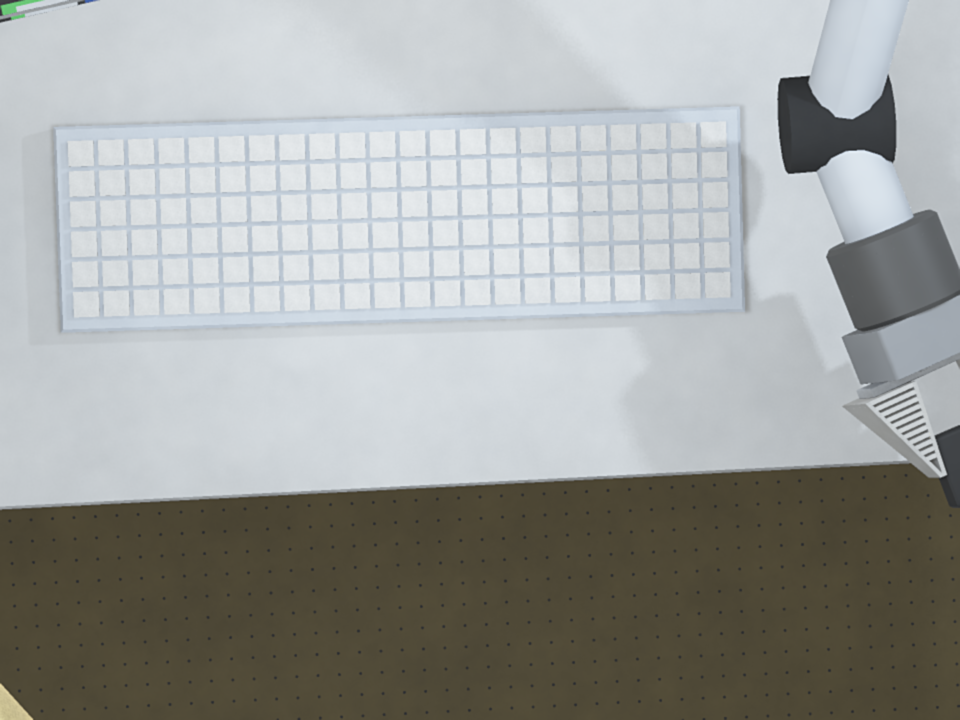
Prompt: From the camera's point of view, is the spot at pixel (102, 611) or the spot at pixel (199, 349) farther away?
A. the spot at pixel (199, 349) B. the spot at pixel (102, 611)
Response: B

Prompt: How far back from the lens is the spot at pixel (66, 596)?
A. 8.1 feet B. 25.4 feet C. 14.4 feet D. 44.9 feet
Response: A

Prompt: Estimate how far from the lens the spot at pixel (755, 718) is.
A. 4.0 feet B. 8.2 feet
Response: B

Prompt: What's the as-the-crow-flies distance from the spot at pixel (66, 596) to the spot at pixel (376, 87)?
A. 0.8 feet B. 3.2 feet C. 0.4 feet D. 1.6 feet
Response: B

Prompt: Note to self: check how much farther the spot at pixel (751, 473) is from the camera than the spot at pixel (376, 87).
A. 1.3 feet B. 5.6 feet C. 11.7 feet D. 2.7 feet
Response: D

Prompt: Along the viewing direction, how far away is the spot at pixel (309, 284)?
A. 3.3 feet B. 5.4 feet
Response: B

